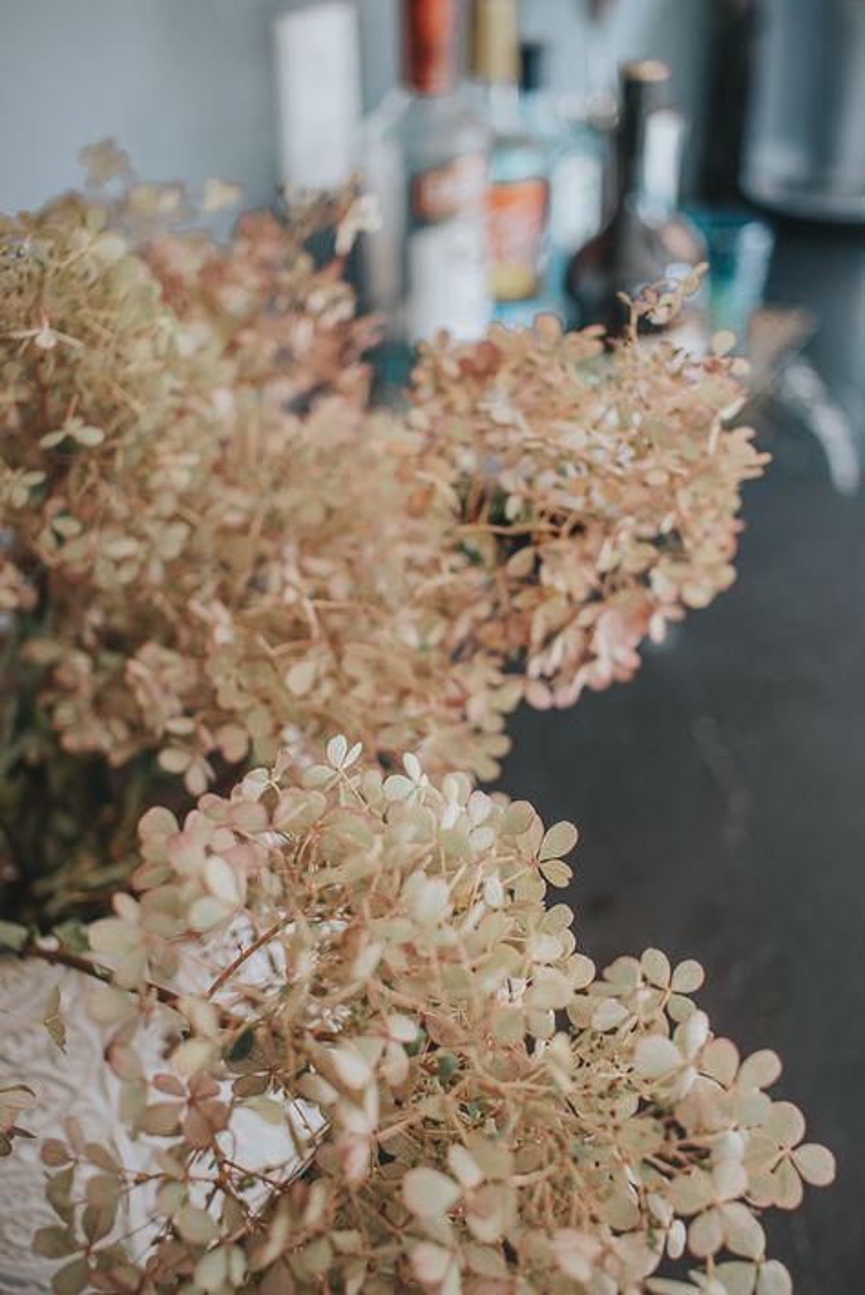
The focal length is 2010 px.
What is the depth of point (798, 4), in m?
1.650
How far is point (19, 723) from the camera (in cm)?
88.9
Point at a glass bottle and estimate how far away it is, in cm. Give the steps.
Location: (637, 228)
Edges: (619, 331), (645, 61)
Apparent span = √((645 − 619)² + (331 − 61)²) = 271 px
True span ≈ 17.6 cm
Depth = focal length × true span / apparent span = 2010 × 17.6 / 271 = 130.5 cm
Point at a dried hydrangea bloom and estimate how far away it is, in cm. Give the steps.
Location: (584, 493)
Edges: (552, 318), (614, 679)
Apparent span = √((614 − 552)² + (679 − 318)²) = 366 px
True span ≈ 14.7 cm
Depth = focal length × true span / apparent span = 2010 × 14.7 / 366 = 80.7 cm
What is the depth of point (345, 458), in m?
0.857
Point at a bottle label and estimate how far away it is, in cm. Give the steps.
Location: (448, 250)
Edges: (448, 331), (453, 159)
Apparent span = √((453 − 448)² + (331 − 159)²) = 172 px
True span ≈ 11.5 cm
Depth = focal length × true span / apparent span = 2010 × 11.5 / 172 = 134.4 cm
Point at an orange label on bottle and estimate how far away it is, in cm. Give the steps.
Location: (517, 236)
Edges: (513, 300), (521, 181)
Apparent span = √((521 − 513)² + (300 − 181)²) = 119 px
True span ≈ 8.4 cm
Depth = focal length × true span / apparent span = 2010 × 8.4 / 119 = 141.9 cm
